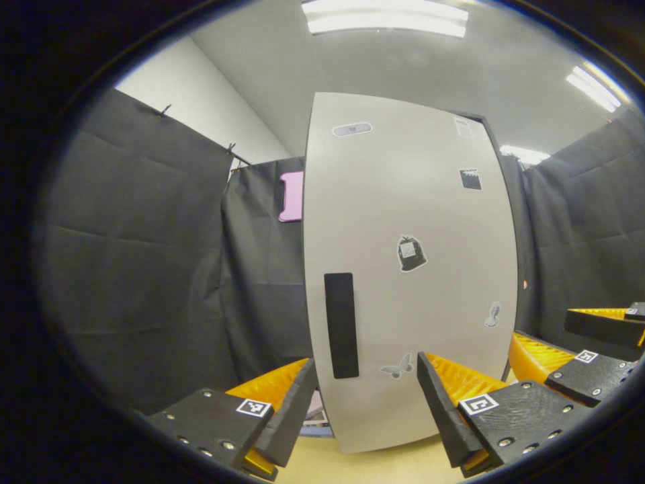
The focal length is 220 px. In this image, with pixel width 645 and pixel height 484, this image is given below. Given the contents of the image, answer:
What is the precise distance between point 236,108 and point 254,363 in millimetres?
2275

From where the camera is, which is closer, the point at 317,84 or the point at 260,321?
the point at 260,321

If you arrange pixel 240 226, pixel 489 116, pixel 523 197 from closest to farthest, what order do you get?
1. pixel 523 197
2. pixel 240 226
3. pixel 489 116

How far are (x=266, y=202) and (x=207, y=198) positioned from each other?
349mm

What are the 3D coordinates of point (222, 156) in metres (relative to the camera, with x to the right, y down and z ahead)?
(-0.664, -0.609, 1.184)

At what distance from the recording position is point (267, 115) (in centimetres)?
202.1

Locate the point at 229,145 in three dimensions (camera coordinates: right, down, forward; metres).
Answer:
(-0.690, -0.763, 1.289)

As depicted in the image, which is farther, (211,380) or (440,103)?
(440,103)

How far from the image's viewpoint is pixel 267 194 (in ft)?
3.863

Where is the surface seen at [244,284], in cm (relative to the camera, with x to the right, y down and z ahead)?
(-41.1, 24.3, 105.6)

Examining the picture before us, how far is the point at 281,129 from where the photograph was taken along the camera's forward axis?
2304mm

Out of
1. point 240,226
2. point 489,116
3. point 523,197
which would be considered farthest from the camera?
point 489,116

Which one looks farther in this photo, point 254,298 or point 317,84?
point 317,84

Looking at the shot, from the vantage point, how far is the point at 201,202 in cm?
102.2

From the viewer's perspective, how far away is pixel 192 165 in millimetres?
943

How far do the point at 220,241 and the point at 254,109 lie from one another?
5.953 ft

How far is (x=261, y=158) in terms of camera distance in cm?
207.7

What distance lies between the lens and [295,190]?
1.162m

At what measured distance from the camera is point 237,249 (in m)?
1.108

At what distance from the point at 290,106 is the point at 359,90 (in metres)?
0.749

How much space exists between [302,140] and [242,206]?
1872 mm

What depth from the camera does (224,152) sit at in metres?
1.199

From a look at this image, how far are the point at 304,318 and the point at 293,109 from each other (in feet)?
7.424
